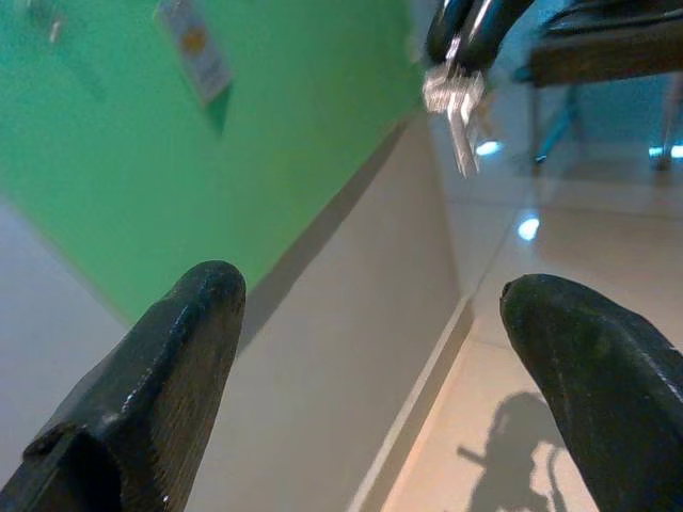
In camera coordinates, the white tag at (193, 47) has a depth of 0.329 m.
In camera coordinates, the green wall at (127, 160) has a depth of 0.305 m.
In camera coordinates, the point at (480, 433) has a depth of 0.866 m.
